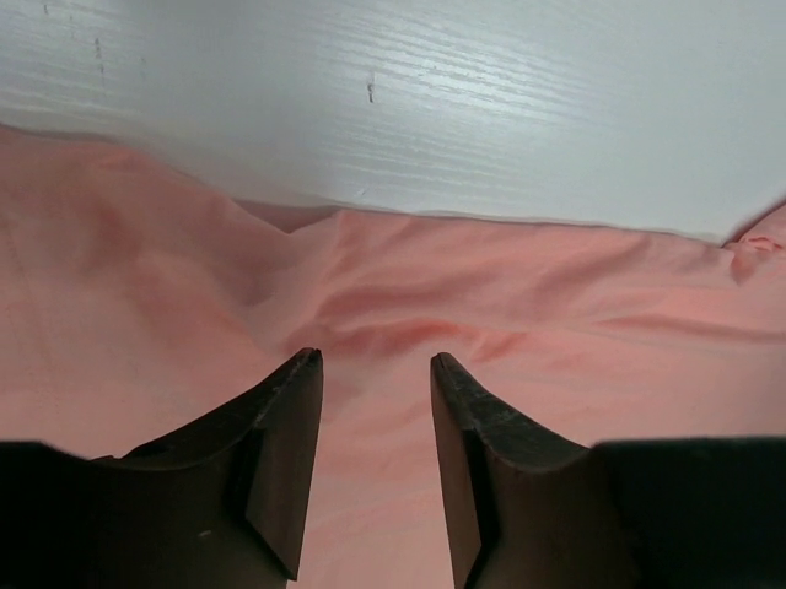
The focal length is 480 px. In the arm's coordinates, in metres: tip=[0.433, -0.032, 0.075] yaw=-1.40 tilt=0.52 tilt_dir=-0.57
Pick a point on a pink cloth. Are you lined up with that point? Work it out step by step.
Pink cloth: at (491, 331)
Where the gripper would land: (332, 279)
Gap right in the picture ~ 0.079 m
Gap up in the picture ~ -0.045 m
Picture right, in the arm's axes = (cos(yaw), sin(yaw)) = (cos(-1.40), sin(-1.40)) = (0.170, -0.985)
Picture up, in the arm's axes = (-sin(yaw), cos(yaw)) = (0.985, 0.170)
Move = gap right * picture right + gap up * picture up = 0.079 * (0.170, -0.985) + (-0.045) * (0.985, 0.170) = (-0.031, -0.085) m
New position = tip + move = (0.433, -0.032) + (-0.031, -0.085) = (0.402, -0.117) m
Length of the move = sqrt((-0.031)**2 + (-0.085)**2) = 0.090 m
Lined up (within 0.02 m)? 0.090 >= 0.02, so no
